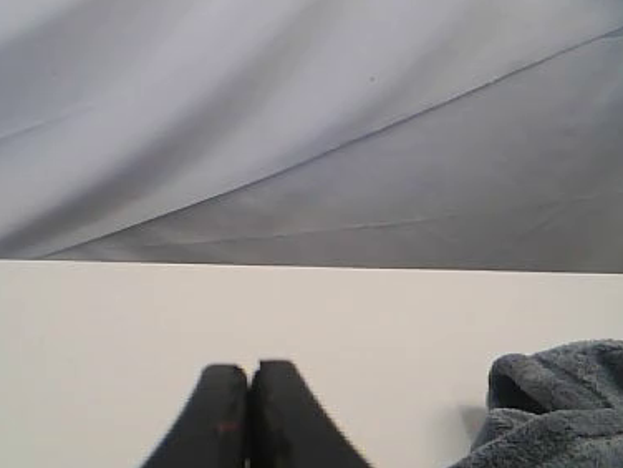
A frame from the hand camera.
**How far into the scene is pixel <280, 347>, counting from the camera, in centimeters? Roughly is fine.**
Close to 38 centimeters.

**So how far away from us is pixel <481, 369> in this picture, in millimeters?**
About 367 millimeters.

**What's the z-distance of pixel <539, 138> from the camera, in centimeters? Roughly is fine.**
I'd estimate 79 centimeters.

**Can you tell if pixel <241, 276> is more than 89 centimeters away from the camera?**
No

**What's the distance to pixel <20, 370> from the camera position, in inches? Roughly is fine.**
Roughly 14 inches from the viewpoint.

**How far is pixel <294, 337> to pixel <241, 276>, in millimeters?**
That's roughly 65 millimeters.

